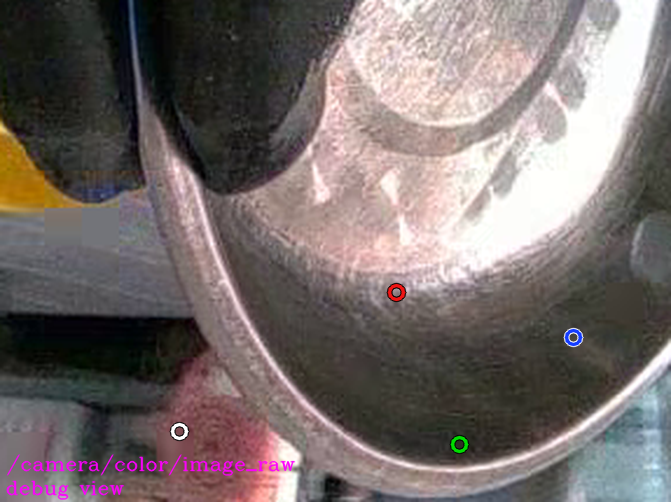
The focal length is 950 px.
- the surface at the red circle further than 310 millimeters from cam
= No.
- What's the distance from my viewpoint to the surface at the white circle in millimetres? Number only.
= 842
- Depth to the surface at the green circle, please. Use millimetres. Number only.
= 145
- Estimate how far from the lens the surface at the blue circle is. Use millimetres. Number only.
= 176
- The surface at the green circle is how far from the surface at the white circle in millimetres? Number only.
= 726
